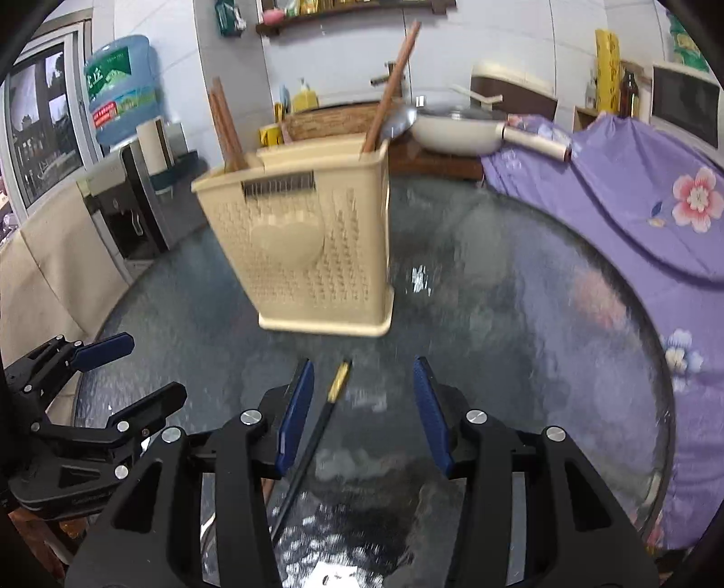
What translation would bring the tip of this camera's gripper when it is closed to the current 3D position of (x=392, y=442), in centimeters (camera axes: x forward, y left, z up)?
(4.5, -2.0, -6.9)

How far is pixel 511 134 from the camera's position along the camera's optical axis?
523mm

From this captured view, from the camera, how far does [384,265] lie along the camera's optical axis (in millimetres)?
206

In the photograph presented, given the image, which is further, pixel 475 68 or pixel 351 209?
pixel 475 68

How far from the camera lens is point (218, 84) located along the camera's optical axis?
0.575ft

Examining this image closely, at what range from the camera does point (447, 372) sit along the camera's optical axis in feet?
0.695

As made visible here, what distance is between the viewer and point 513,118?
22.59 inches

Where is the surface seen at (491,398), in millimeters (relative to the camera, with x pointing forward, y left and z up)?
(187, -100, -82)

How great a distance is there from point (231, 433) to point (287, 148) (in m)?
0.218

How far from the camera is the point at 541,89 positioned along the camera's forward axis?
56.0 cm

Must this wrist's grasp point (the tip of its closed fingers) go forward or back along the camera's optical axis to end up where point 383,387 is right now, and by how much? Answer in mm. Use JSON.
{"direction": "forward", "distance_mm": 80}

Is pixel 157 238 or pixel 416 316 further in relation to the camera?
pixel 157 238

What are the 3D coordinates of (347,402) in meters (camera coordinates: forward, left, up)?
(0.203, 0.011, -0.085)

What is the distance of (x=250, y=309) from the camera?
0.967 feet

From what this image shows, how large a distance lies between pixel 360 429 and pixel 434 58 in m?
1.149

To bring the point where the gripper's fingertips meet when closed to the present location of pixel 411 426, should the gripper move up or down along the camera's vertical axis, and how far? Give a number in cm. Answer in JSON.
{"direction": "down", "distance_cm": 6.1}

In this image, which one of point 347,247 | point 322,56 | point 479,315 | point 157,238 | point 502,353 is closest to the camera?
point 347,247

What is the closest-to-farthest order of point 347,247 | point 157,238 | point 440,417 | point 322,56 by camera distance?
point 440,417 < point 347,247 < point 157,238 < point 322,56

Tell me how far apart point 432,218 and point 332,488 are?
0.370 meters

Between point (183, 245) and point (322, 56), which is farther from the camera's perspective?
point (322, 56)

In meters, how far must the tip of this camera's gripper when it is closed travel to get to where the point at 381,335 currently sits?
0.120

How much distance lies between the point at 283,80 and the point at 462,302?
117.5 centimetres

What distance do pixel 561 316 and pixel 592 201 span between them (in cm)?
43.7

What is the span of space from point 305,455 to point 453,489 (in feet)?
0.346

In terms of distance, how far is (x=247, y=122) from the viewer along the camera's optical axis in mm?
843

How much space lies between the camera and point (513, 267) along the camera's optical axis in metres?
0.297

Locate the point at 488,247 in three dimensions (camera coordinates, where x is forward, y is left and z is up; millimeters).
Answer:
(333, -165, 57)
